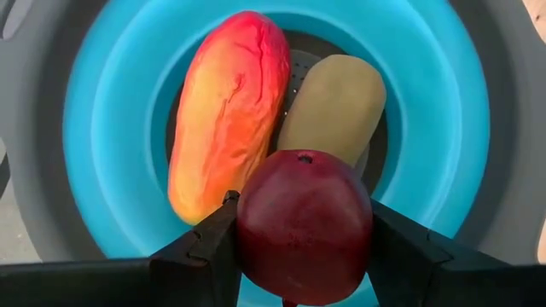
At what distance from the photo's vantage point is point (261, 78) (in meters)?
0.125

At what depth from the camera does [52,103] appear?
116mm

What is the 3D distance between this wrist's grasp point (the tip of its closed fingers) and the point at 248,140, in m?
0.037

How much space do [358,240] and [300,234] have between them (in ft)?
0.050

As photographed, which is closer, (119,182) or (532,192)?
(532,192)

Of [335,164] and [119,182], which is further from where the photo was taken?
[119,182]

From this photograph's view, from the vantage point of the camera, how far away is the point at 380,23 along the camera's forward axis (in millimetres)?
140

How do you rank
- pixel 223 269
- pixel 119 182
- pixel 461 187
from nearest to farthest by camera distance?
pixel 223 269 < pixel 461 187 < pixel 119 182

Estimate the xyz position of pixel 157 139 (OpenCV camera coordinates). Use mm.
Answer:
(-68, -10, 158)

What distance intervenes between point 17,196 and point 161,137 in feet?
0.231

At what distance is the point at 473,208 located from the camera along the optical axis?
10.8 cm

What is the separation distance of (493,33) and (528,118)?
0.112 feet

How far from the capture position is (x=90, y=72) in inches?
4.99

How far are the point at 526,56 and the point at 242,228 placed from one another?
0.370ft

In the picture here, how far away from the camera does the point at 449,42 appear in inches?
4.68

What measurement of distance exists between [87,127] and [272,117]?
8.6 centimetres

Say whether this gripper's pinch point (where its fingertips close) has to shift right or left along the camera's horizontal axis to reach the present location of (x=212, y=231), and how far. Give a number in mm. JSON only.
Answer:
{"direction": "left", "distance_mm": 27}

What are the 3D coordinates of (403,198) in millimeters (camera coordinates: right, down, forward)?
(65, 21, 139)

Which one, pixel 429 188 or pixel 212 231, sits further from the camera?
pixel 429 188

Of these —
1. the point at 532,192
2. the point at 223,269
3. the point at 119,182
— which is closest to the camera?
the point at 223,269

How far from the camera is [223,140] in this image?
0.396 ft

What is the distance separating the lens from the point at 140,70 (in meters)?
0.144

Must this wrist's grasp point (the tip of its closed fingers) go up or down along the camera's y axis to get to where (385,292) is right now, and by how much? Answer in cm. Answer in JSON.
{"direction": "down", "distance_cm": 2.1}

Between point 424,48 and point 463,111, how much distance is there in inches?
1.38

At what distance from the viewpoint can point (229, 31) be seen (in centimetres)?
13.0

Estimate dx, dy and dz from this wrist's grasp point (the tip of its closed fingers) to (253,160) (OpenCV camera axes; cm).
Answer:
(-2.0, -1.7, 1.7)

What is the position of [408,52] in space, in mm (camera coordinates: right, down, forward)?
(66, -51, 135)
